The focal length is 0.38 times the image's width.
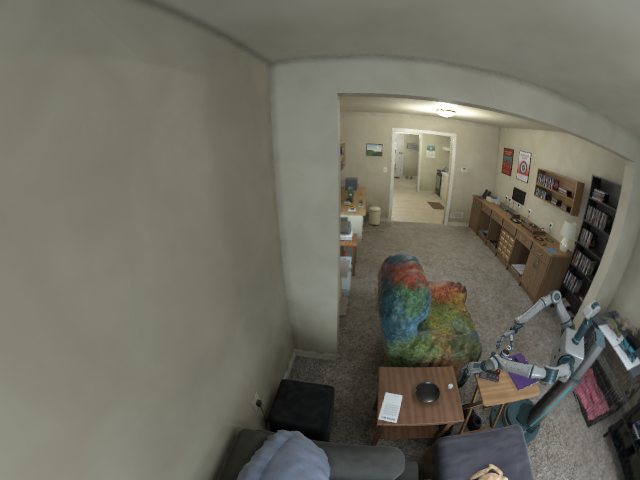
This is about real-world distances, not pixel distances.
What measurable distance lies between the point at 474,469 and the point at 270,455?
1.155m

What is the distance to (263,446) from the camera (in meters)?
0.823

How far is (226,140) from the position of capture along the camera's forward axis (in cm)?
93.4

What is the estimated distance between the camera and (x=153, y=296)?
591 mm

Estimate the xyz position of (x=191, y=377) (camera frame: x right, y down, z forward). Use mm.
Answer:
(-478, 512, 731)

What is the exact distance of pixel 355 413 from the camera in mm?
1624

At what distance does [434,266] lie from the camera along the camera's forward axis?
3.652 m

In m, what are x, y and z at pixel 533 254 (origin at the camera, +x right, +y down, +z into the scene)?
(3.062, 0.208, 2.597)

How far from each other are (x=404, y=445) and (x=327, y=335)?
1157mm

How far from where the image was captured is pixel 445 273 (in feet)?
11.301

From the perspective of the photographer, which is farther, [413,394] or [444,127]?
[444,127]

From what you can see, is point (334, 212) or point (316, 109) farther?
point (334, 212)

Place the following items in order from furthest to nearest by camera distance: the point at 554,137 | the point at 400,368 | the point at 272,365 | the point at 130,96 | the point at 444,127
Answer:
the point at 444,127, the point at 554,137, the point at 272,365, the point at 400,368, the point at 130,96

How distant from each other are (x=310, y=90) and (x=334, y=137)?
327mm

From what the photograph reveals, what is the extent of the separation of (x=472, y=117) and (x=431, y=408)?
4.392 m

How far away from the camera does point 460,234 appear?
477.6 centimetres

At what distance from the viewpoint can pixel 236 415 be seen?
1.035m

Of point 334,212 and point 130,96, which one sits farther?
point 334,212

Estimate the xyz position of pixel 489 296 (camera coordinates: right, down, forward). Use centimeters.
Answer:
(237.0, 79.0, 281.8)

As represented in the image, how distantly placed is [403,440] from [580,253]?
3.035 metres

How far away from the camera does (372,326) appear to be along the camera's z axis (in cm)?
256.6

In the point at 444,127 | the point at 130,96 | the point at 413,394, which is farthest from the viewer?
the point at 444,127

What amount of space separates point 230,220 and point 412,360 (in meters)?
1.492
